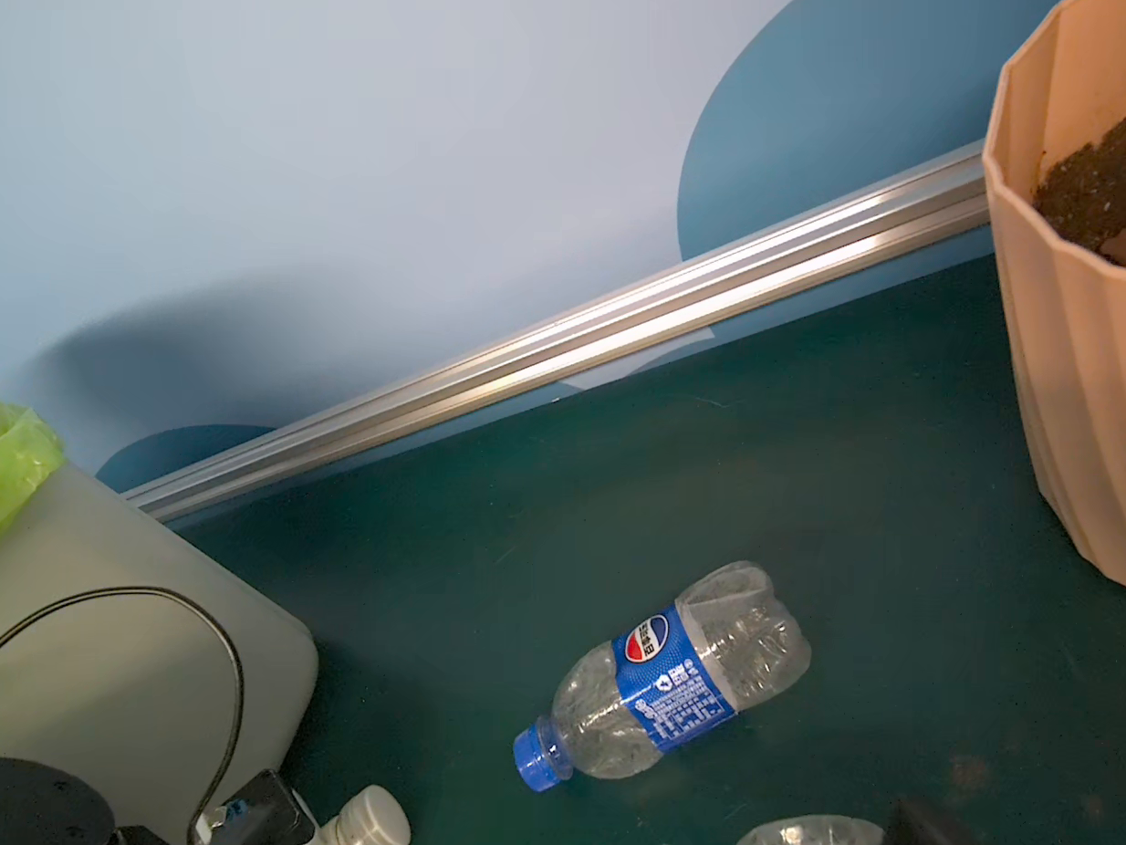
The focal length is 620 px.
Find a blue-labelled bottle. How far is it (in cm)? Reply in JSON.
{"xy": [717, 655], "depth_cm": 28.5}
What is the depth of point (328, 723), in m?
0.45
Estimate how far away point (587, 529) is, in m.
0.44
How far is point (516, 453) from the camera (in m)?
0.52
